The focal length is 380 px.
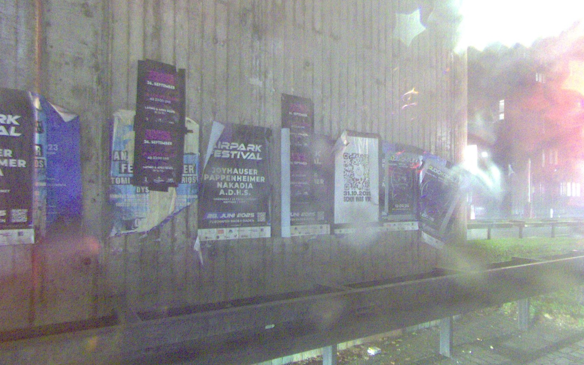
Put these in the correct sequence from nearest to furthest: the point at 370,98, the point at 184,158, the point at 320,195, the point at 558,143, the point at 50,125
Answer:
1. the point at 50,125
2. the point at 184,158
3. the point at 320,195
4. the point at 370,98
5. the point at 558,143

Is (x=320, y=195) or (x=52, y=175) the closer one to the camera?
(x=52, y=175)

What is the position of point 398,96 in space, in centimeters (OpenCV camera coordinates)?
(108, -83, 390)

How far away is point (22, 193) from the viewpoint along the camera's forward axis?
2099 mm

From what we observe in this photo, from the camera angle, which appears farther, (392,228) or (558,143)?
(558,143)

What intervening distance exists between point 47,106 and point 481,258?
8.29 meters

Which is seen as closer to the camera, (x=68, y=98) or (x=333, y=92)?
(x=68, y=98)

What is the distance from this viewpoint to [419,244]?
4.03m

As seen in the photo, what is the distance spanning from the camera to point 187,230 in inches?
103

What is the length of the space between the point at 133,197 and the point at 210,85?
951 mm

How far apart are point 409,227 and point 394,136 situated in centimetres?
91

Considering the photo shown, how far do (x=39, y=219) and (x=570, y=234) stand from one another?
50.4ft

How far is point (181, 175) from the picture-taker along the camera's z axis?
2.62 meters

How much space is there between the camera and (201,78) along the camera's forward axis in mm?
2718

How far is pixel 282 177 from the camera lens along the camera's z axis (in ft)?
9.97

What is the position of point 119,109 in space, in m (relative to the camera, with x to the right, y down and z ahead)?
(-1.11, -0.45, 2.41)

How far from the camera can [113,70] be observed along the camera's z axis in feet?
7.79

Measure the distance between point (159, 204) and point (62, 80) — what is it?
92cm

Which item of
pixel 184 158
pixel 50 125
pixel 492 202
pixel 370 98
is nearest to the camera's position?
pixel 50 125

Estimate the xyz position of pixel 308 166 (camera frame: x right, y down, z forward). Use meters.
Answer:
(0.14, -0.13, 3.24)

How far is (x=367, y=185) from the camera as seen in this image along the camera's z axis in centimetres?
362

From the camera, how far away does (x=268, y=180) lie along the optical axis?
3034mm

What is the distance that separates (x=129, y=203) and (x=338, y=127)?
1.90m
